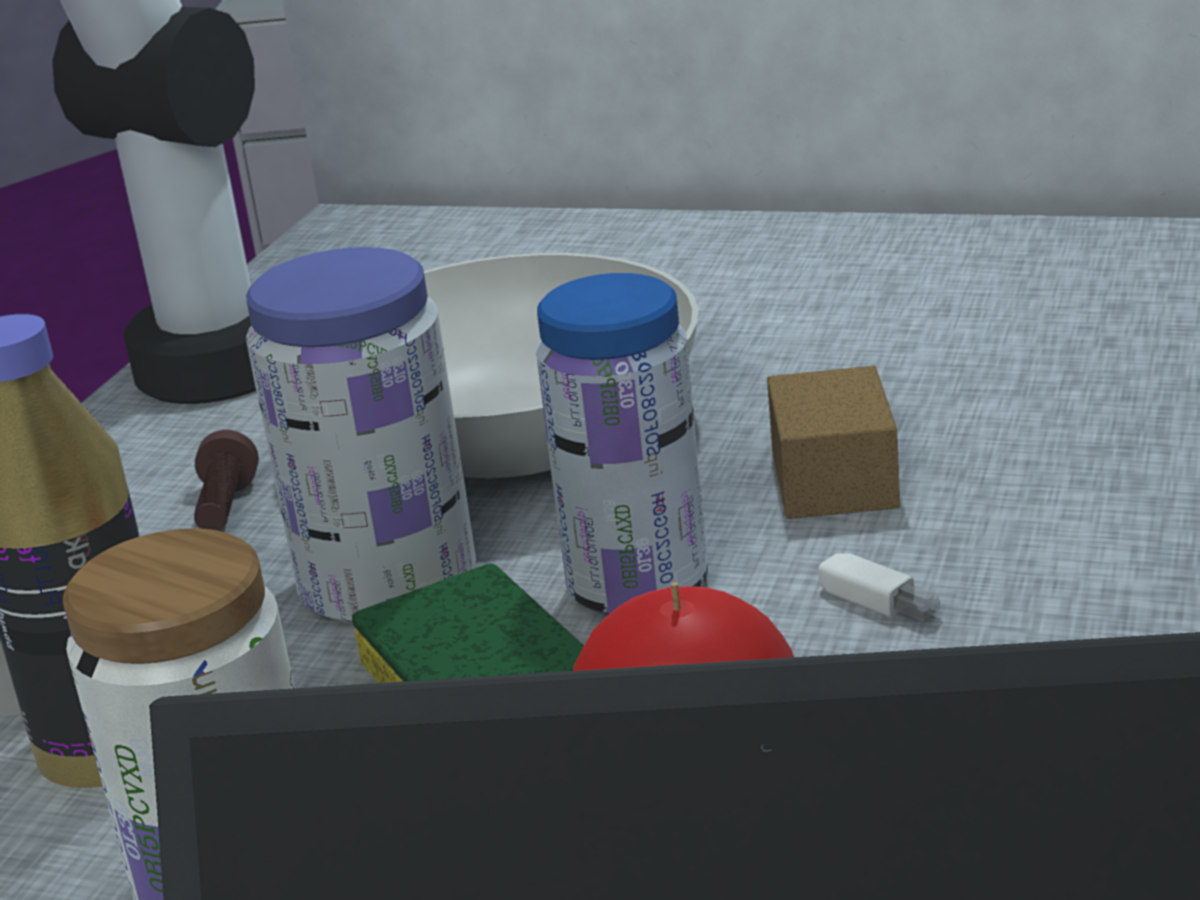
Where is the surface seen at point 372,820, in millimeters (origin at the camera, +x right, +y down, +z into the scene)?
(-52, 84, 444)

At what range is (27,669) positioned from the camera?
740mm

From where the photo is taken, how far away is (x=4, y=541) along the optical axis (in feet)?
2.34

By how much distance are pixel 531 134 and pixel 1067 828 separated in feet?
3.02

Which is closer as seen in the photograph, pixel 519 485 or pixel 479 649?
pixel 479 649

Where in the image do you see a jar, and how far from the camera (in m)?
(359, 427), 0.797 m

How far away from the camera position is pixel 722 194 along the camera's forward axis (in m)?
1.27

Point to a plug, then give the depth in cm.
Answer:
[876,587], 80.8 cm

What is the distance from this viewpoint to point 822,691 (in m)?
0.44

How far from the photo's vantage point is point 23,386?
703 millimetres

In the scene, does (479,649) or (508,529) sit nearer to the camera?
(479,649)

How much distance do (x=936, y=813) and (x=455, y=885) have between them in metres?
0.11

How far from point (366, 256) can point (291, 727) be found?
0.41 meters

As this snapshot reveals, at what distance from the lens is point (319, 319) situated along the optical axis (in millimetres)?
778

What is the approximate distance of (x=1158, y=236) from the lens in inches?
44.89

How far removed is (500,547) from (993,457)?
0.24 meters

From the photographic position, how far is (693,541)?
82.1cm

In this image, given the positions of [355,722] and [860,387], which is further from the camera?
[860,387]

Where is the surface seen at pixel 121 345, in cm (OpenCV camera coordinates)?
(-78.4, -17.1, 321.4)
